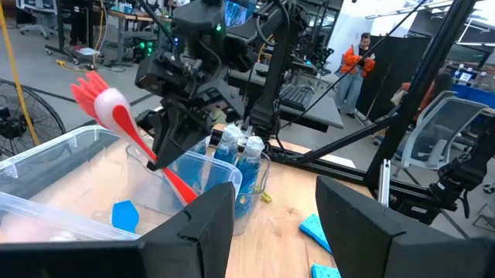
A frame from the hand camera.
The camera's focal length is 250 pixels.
Question: From the fingertips, how far forward (along the gripper axis) is the blue sponge at [310, 226]?
Answer: About 32.7 centimetres

Question: Aligning with the blue sponge at [310, 226]. Lateral correction? Vertical correction?
Answer: 11.4 centimetres to the right and 28.5 centimetres down

